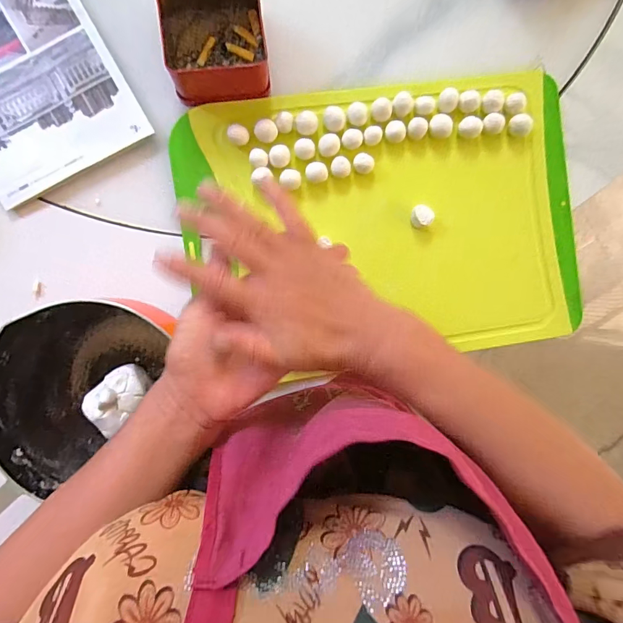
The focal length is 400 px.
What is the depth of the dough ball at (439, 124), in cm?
42.6
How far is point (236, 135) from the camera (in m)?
0.40
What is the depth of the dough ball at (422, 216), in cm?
42.5
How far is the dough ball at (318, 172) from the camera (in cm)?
41.6
